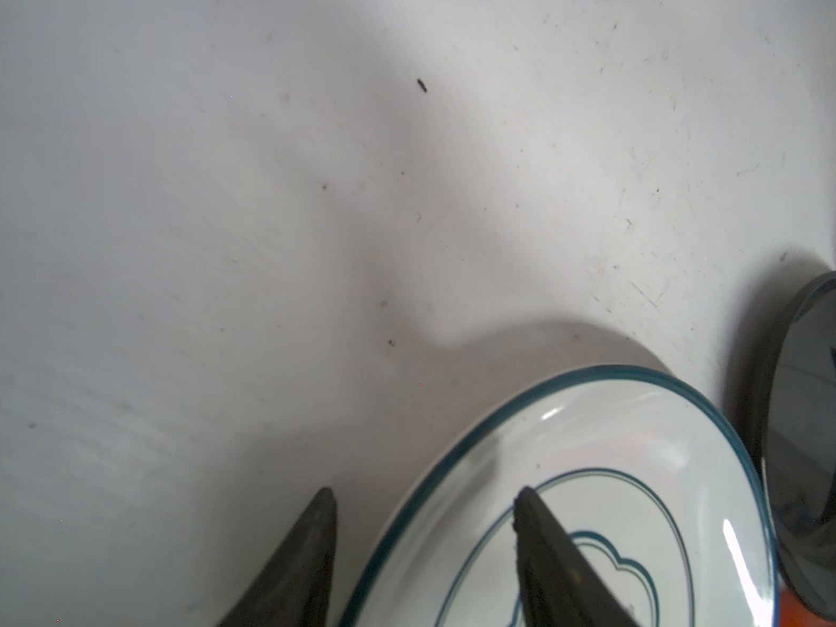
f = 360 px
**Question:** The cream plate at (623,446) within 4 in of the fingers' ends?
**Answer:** yes

